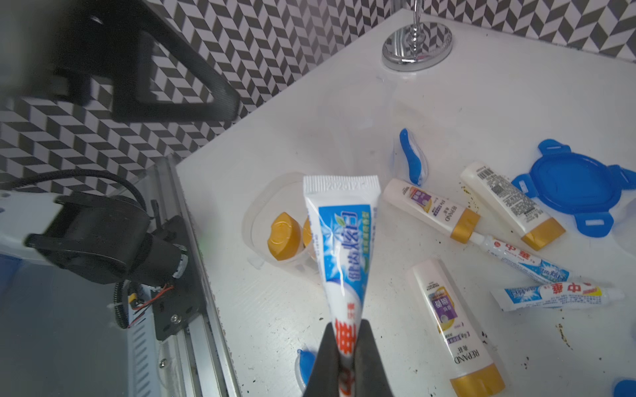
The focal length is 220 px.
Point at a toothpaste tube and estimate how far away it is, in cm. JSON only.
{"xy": [568, 295], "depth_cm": 21.6}
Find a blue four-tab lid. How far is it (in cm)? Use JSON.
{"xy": [579, 186], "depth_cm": 26.2}
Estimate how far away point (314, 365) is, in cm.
7.0
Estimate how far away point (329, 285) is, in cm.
7.6
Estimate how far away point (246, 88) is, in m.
0.53
